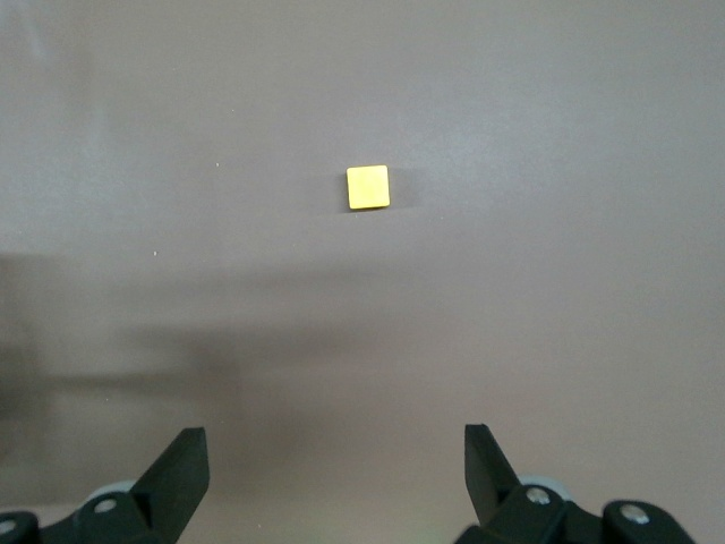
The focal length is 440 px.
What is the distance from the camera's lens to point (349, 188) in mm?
553

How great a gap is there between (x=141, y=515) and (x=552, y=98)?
614 mm

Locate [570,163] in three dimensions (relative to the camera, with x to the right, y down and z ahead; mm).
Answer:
(269, -144, 572)

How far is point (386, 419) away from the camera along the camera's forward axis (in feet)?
2.10

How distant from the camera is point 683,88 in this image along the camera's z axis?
551 mm

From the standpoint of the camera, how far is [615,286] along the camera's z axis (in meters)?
0.59

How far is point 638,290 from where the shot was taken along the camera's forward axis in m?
0.59

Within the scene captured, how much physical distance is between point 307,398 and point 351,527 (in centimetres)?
21.9

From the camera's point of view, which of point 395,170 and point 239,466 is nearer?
point 395,170

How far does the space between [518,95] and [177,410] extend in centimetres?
65.5

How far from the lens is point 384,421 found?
640mm

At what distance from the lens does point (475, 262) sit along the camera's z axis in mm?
598

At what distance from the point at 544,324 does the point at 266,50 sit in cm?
52.4

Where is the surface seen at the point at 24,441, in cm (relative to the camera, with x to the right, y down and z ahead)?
(-53.1, 26.1, 67.6)

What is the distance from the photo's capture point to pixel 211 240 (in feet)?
2.01

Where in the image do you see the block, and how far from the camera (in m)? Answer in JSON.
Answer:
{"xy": [368, 187], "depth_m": 0.550}

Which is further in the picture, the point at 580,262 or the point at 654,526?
the point at 580,262
